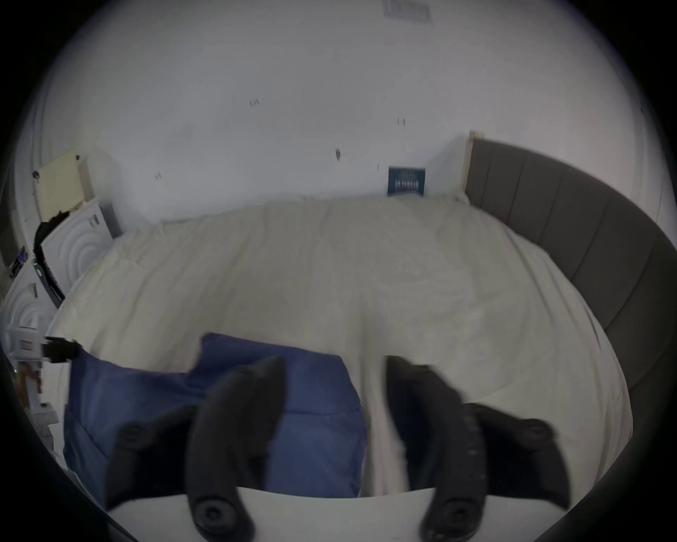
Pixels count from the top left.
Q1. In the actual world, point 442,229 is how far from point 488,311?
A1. 301 millimeters

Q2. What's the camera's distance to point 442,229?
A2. 513 millimeters

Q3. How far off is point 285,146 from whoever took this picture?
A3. 730 millimeters

